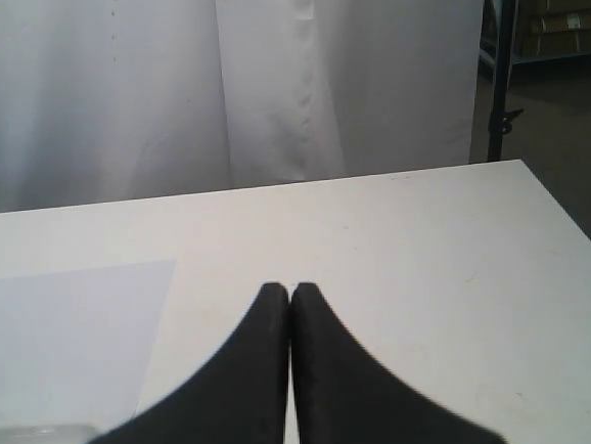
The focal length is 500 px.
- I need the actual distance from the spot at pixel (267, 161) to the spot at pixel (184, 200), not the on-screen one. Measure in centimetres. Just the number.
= 20.1
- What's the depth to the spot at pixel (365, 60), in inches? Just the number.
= 32.1
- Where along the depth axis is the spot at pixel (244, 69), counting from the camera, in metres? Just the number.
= 0.749
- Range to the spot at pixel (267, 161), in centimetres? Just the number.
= 82.0
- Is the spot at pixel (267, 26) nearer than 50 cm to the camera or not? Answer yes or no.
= no
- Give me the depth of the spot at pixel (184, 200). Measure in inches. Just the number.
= 26.0
